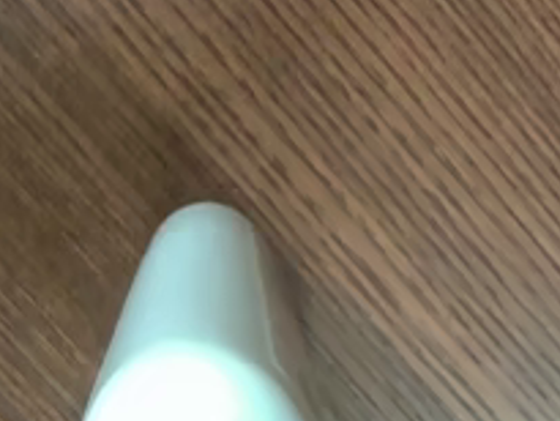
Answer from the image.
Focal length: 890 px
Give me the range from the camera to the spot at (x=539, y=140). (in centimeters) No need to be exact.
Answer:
About 18 centimeters.
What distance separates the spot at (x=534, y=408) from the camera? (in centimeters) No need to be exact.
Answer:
About 19 centimeters.
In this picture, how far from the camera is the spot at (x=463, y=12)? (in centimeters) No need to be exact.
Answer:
About 17 centimeters.
